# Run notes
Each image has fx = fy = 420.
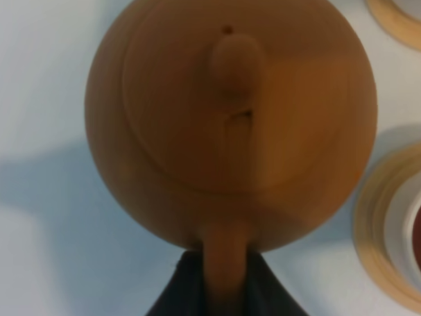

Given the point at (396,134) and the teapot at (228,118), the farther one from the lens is the point at (396,134).
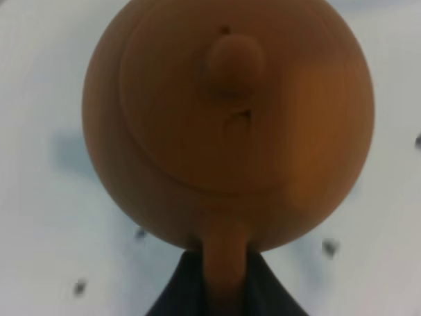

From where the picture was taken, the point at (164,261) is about 26.8 cm away.
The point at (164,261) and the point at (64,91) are 13.3 cm apart.
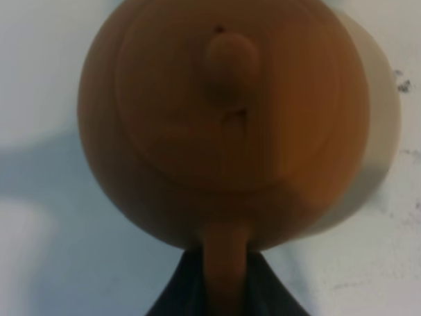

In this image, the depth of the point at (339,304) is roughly 20.2 cm.
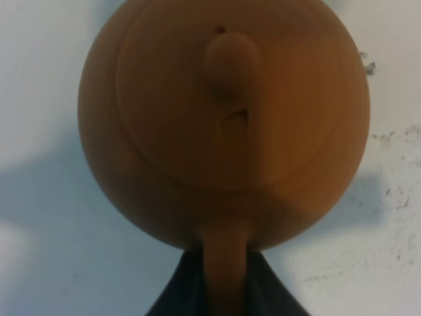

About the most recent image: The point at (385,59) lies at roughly 18.9 cm from the camera.
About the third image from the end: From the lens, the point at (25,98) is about 29.6 cm away.
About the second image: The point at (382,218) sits 24.0 cm from the camera.
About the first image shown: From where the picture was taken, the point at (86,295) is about 20.9 cm away.
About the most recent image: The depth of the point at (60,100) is 19.6 cm.
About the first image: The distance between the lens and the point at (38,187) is 21.8 cm.
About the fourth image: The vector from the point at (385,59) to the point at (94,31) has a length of 13.2 cm.
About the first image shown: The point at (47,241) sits 21.4 cm from the camera.
